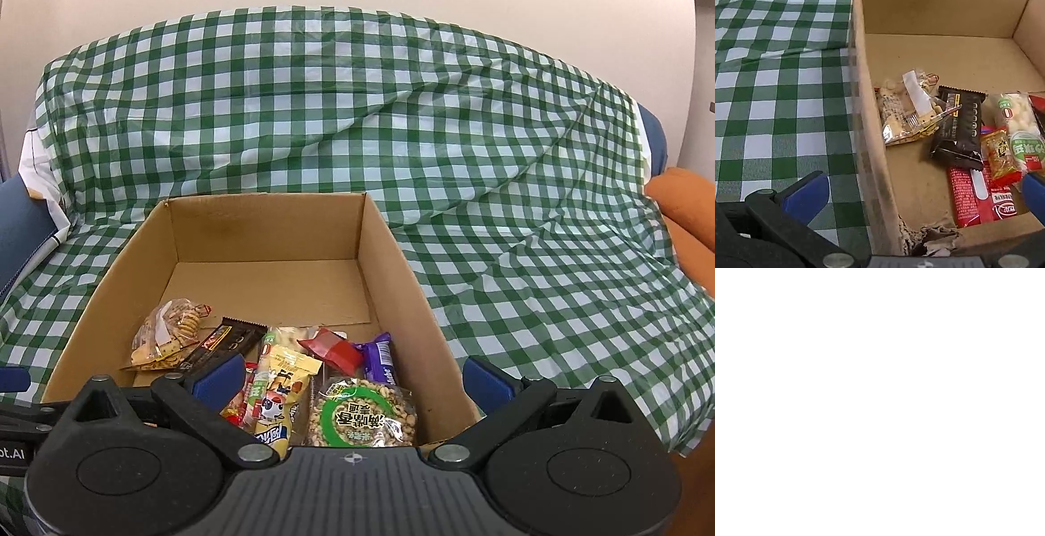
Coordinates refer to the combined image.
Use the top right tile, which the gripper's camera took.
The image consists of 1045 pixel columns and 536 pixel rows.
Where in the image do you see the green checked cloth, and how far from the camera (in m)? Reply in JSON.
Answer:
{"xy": [755, 84], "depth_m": 0.382}

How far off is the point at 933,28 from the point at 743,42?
0.307m

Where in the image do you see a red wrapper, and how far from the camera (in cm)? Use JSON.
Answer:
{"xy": [971, 195], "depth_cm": 25.5}

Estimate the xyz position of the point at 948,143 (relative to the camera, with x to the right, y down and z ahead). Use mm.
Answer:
(62, 10, 269)

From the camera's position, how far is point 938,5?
396 mm

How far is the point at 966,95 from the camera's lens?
0.330 m

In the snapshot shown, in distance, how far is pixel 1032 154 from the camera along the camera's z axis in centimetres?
25.8

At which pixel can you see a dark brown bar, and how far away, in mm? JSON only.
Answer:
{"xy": [959, 131], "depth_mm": 283}

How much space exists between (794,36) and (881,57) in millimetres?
159

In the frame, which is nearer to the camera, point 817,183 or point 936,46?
point 817,183

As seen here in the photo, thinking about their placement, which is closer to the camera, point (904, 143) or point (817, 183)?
point (817, 183)

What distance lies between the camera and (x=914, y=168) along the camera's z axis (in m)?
0.276

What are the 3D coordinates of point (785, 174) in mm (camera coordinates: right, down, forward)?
(-101, 44, 305)

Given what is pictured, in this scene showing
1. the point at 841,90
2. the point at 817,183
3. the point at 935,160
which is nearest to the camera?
the point at 817,183

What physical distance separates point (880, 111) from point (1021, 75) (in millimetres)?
238

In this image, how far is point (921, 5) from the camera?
394mm

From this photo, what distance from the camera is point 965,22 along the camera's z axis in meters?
0.424

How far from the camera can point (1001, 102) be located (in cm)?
31.1

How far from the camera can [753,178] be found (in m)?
0.296

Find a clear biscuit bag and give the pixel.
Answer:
(907, 115)

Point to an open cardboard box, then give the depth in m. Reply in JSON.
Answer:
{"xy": [935, 3], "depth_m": 0.394}

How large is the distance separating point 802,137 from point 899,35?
0.215 meters
